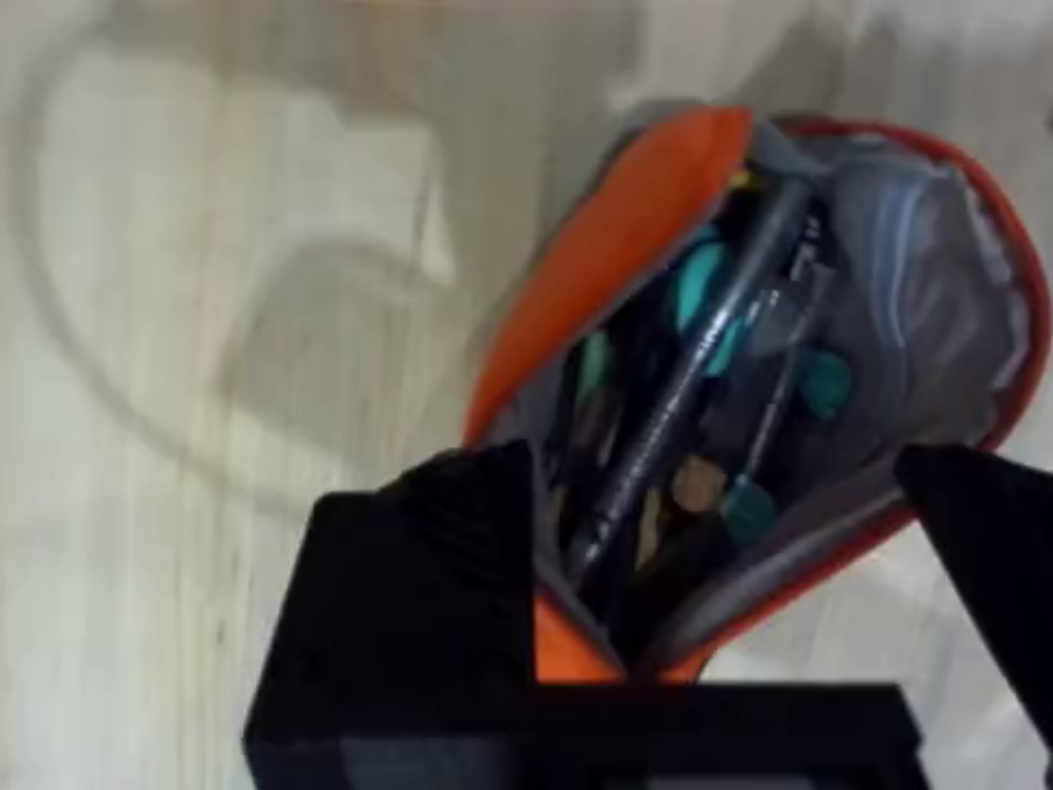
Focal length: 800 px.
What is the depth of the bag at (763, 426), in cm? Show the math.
Real size ≈ 12.9 cm
Opposite edges: (593, 192), (857, 556)
Size in the image = √((857 - 593)² + (556 - 192)²) = 450 px
Distance = focal length × real size / size in the image = 800 × 12.9 / 450 = 22.9 cm
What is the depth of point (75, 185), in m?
0.253
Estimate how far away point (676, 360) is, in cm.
25.5
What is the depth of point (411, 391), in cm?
28.5
